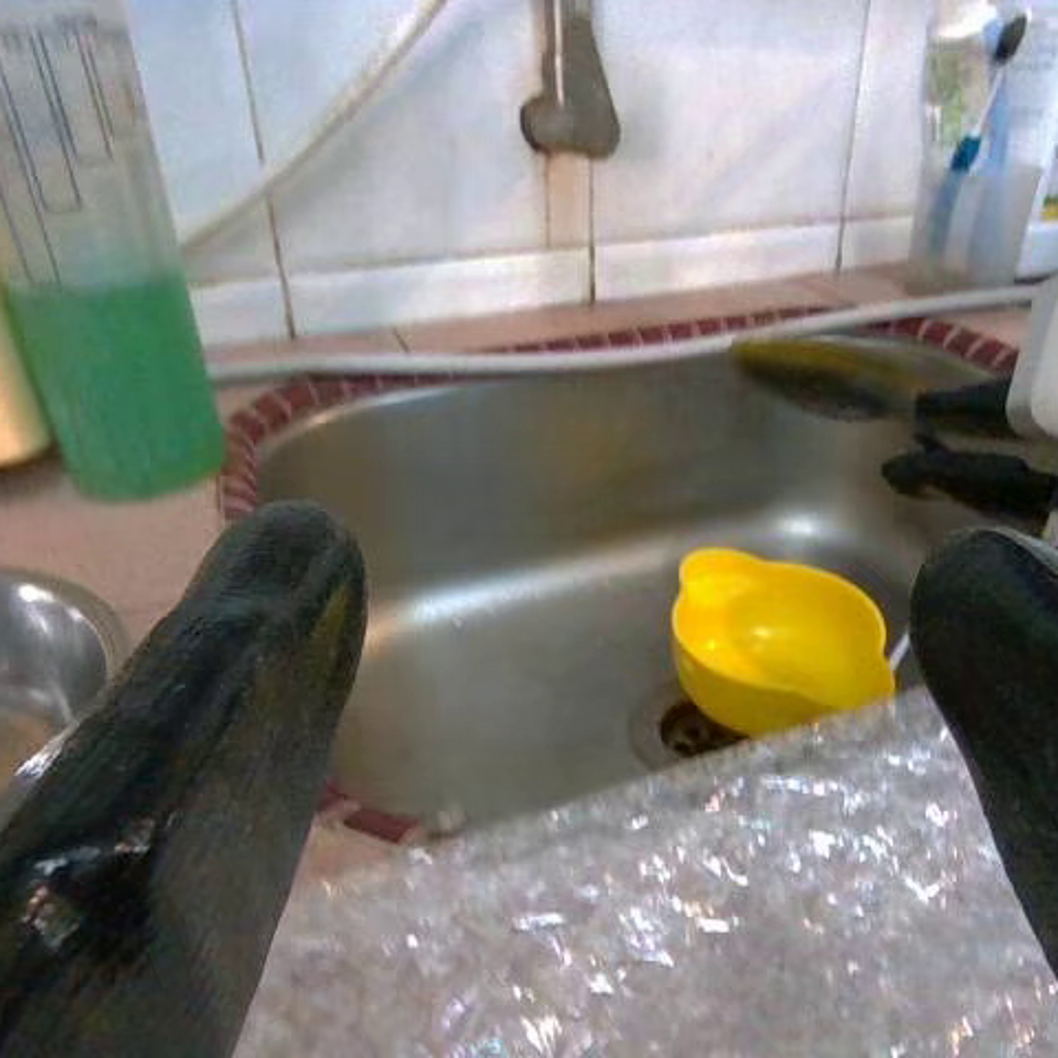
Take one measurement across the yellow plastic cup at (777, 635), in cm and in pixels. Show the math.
Real span ≈ 10.9 cm
Opposite edges: (674, 651), (885, 619)
Apparent span = √((885 − 674)² + (651 − 619)²) = 213 px
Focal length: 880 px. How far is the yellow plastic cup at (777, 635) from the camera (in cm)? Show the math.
Distance from the camera = focal length × real span ÷ apparent span = 880 × 10.9 ÷ 213 = 45.0 cm
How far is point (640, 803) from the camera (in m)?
0.18
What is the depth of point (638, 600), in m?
0.55
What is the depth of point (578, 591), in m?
0.55
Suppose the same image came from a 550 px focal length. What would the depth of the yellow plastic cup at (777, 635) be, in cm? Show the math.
Distance from the camera = focal length × real span ÷ apparent span = 550 × 10.9 ÷ 213 = 28.1 cm
